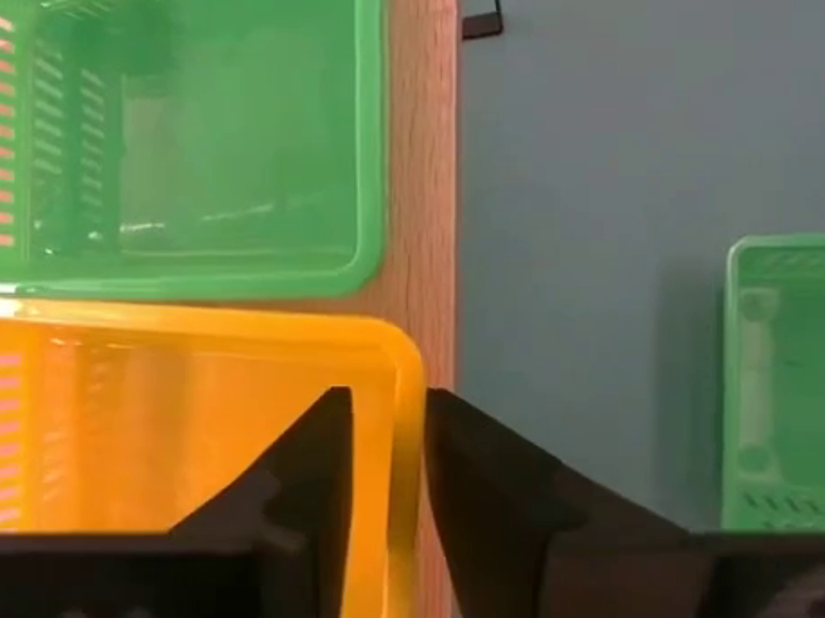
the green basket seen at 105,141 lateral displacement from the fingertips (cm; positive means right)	-10
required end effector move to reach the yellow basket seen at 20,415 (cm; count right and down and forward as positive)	[-12, +5, +8]
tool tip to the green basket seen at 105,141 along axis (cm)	13
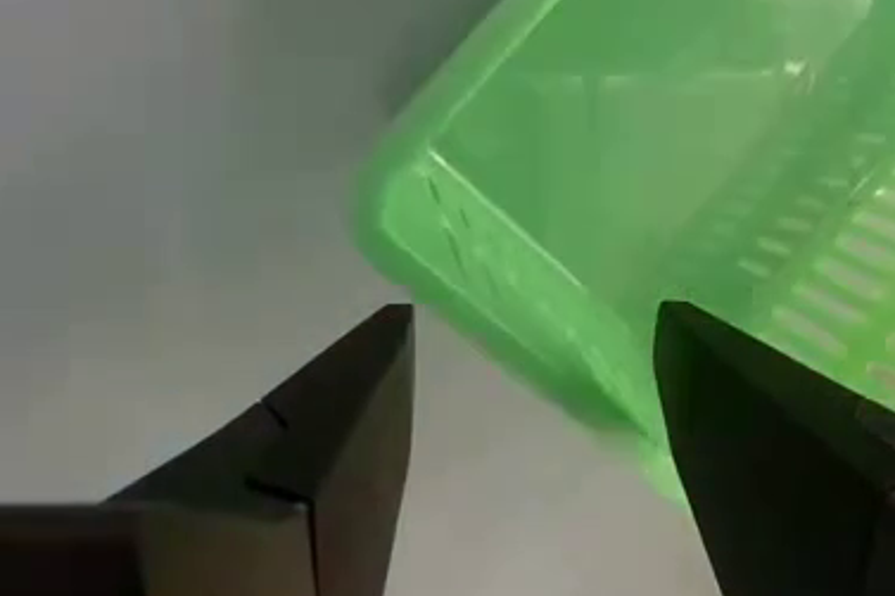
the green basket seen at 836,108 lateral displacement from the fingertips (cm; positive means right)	+7
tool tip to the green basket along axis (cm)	8
